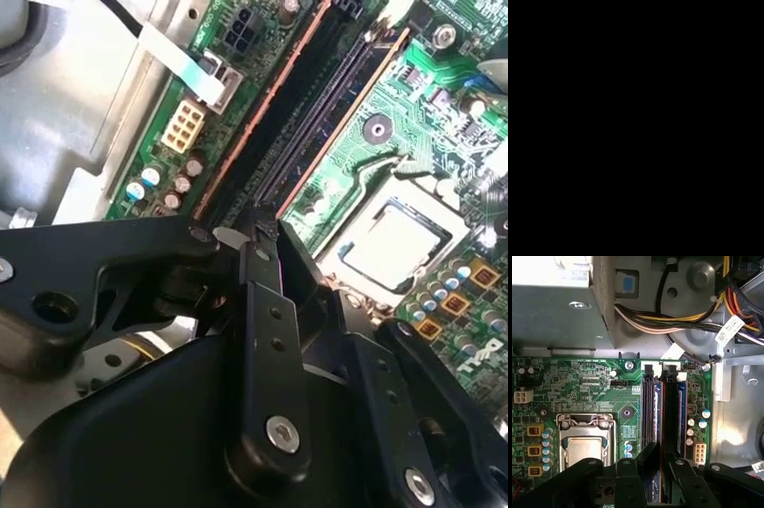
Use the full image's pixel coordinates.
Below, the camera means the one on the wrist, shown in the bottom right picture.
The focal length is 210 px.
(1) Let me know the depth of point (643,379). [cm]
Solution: 17.5
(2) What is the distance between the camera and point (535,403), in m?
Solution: 0.187
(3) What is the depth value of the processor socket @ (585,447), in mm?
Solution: 189
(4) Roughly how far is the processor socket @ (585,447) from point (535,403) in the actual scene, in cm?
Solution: 6.0
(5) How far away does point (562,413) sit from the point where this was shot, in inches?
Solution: 7.4
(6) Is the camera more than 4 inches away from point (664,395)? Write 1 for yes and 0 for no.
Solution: 1
